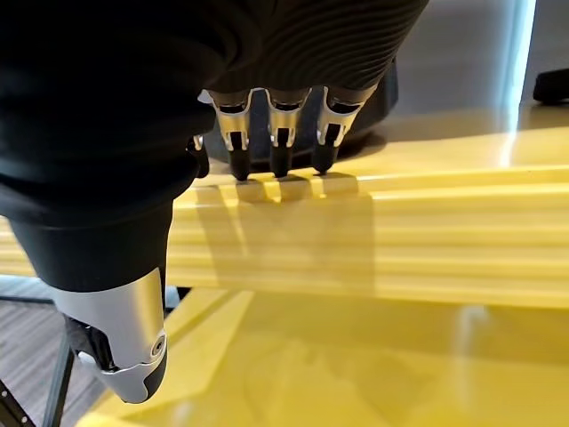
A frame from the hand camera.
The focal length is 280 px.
[request] From the camera's point of view, is point (211, 183) more than 8 centimetres away?
[reply] yes
[request] Any idea how far point (346, 203) is from point (97, 361)?
[reply] about 11.7 centimetres
[request] How far off is point (530, 208) from point (424, 209)?
[reply] about 4.1 centimetres
[request] Please give distance of point (517, 259) from point (252, 339).
[reply] about 43.0 centimetres
[request] What depth does the camera see point (97, 361) at?
[reply] about 7.4 centimetres
[request] What's the camera depth reading for point (346, 203)?
[reply] about 14.0 centimetres
